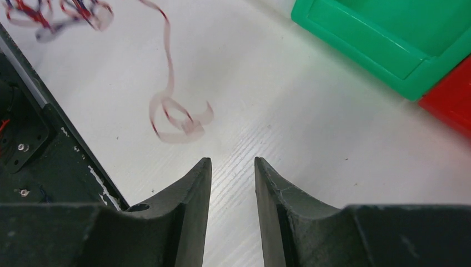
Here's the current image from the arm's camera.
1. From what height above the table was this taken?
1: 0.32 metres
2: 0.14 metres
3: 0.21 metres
3
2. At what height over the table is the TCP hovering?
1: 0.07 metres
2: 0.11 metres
1
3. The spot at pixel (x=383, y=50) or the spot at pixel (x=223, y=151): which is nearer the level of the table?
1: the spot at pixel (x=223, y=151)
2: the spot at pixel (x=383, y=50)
1
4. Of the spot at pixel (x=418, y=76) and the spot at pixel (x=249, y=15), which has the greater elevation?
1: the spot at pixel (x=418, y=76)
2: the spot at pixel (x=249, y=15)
1
